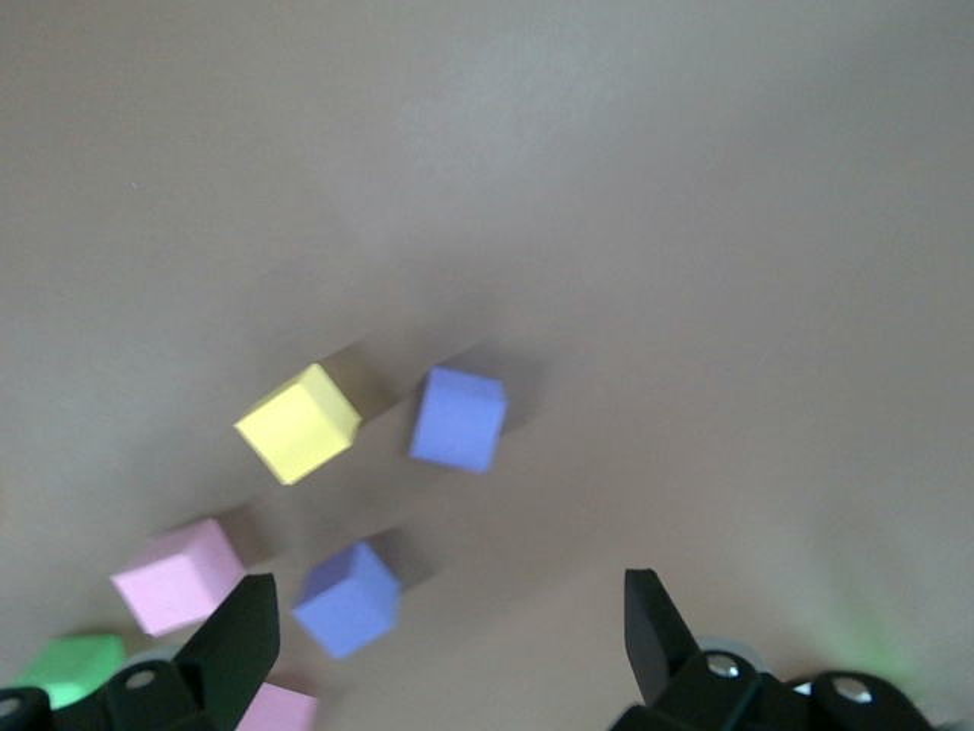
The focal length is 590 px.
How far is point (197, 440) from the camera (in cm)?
50.8
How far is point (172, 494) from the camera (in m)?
0.519
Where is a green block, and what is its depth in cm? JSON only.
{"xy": [72, 666], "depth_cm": 51.4}
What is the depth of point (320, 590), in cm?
49.8
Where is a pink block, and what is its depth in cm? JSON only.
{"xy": [184, 571], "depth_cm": 47.3}
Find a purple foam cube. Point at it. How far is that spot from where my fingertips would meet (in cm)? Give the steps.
Where the fingertips would meet: at (451, 582), depth ≈ 16.4 cm
Purple foam cube: at (346, 608), depth ≈ 49.2 cm
Forward = object depth - fingertip depth = 49.2 - 16.4 = 32.8 cm
Right of the fingertips ≈ -11.0 cm
Down from the fingertips ≈ 14.2 cm
Distance = √(forward² + right² + down²) = √(32.8² + (-11.0)² + 14.2²) = 37.4 cm
